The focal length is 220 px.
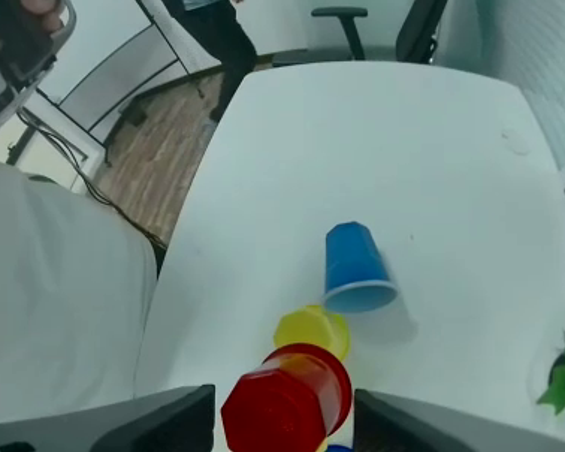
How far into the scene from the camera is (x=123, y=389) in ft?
0.807

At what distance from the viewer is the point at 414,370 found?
0.584ft

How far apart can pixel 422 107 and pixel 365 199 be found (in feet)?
0.709

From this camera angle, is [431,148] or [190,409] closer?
[190,409]

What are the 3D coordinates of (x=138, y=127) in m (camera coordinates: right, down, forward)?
(-1.713, -1.268, 2.518)

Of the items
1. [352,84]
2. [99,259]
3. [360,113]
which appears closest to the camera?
[99,259]

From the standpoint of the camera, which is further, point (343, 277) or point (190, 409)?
point (343, 277)

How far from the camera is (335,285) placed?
189 mm

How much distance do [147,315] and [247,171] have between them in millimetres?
278

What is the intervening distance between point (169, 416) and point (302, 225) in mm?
259

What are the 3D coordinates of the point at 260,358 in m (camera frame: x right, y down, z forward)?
(-0.025, 0.148, 0.226)

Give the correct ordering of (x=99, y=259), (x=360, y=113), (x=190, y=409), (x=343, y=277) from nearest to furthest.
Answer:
(x=190, y=409), (x=343, y=277), (x=99, y=259), (x=360, y=113)

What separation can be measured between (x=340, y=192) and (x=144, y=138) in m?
2.732

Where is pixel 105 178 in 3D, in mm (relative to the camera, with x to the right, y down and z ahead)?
(-2010, -643, 2292)

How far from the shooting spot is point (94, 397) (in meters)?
0.206

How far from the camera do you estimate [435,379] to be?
0.167m

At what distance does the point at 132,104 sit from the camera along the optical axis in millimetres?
2551

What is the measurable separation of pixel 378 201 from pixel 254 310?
0.205 meters

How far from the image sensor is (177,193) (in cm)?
166.6

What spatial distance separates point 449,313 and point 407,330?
1.98 inches

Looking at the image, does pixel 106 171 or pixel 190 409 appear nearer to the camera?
pixel 190 409

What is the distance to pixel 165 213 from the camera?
5.311 feet

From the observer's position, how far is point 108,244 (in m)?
0.287
